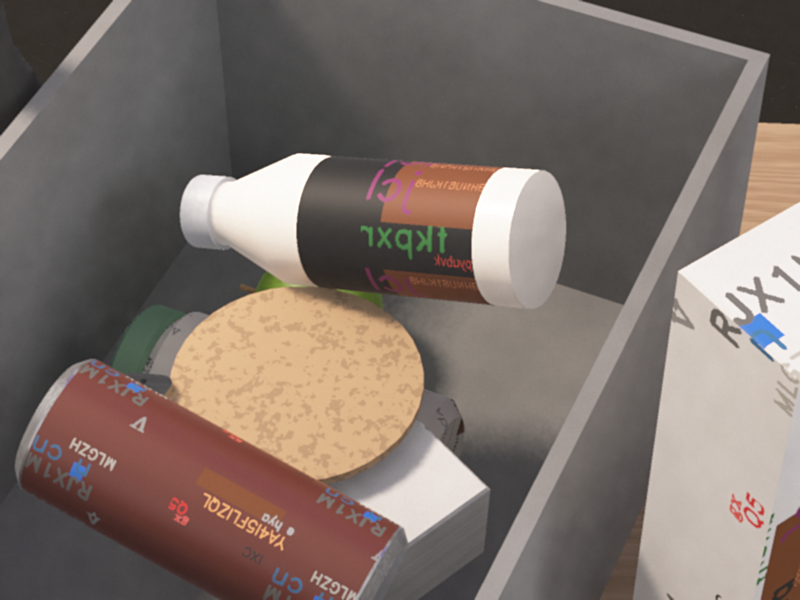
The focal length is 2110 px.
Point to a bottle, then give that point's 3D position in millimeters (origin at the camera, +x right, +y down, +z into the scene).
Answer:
(389, 227), at (-4, -28, 803)

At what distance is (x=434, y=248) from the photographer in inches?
31.30

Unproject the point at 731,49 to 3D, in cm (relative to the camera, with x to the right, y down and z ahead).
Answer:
(13.5, -10.2, 85.8)

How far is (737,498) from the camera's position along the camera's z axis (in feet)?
2.14

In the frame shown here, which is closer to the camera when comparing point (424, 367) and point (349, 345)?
point (349, 345)

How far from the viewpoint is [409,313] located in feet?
3.24

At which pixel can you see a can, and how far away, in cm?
[199,496], 72.1 cm

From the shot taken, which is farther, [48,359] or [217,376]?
[48,359]

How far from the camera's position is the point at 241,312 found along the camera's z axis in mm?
836

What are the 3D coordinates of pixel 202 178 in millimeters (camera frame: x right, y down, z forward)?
(-81, -50, 866)

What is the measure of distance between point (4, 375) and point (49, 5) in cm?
59.3

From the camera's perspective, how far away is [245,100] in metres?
1.00

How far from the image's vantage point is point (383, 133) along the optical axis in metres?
0.98

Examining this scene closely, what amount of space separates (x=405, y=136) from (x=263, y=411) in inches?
8.40

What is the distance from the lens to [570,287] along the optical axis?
3.269 feet

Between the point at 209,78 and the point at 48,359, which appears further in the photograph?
the point at 209,78

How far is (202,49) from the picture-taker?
3.162 feet

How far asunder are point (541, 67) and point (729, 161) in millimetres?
103

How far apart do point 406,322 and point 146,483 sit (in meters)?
0.28
